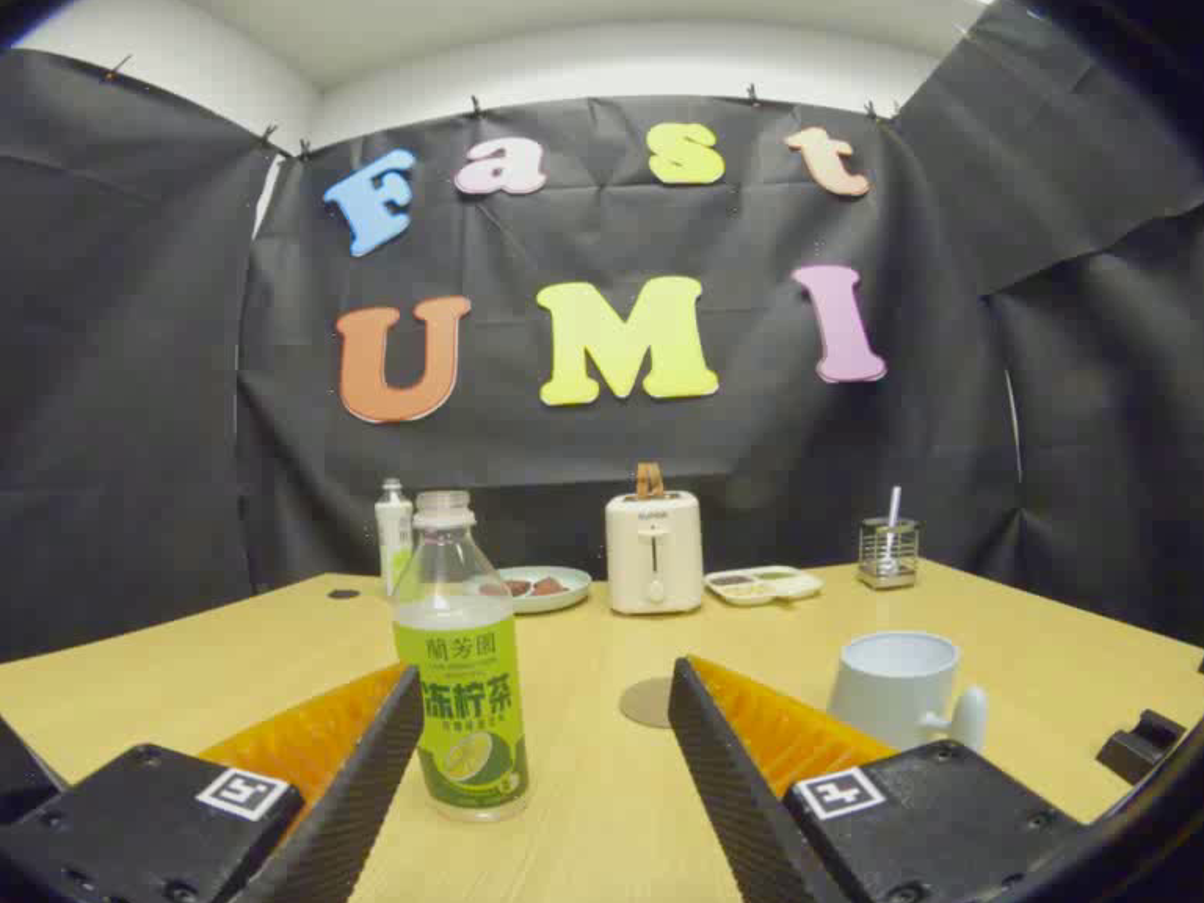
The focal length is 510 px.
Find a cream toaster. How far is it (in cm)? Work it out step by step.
Pixel: (654, 554)
Endpoints: (606, 541), (701, 536)
Size in pixels = sqrt((701 - 606)**2 + (541 - 536)**2) = 95 px
True size ~ 12.0 cm
Depth = focal length * true size / size in pixels = 510 * 12.0 / 95 = 64.4 cm
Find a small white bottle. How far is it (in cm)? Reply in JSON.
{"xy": [394, 533], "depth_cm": 70.8}
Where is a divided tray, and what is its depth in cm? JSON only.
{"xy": [764, 583], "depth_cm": 62.6}
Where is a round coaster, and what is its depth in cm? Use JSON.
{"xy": [646, 703], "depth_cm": 35.5}
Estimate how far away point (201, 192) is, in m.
0.793
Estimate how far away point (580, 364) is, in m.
0.933
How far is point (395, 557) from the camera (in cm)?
70.8
